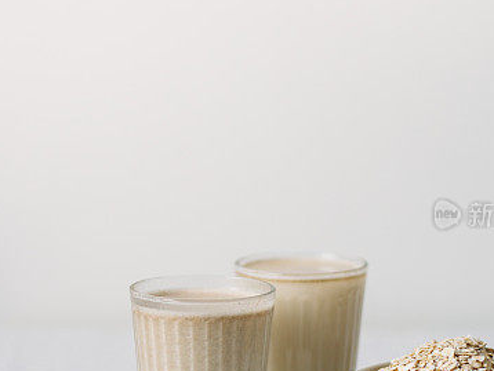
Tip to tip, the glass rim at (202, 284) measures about 87 mm.
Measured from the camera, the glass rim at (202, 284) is 1016 mm away.
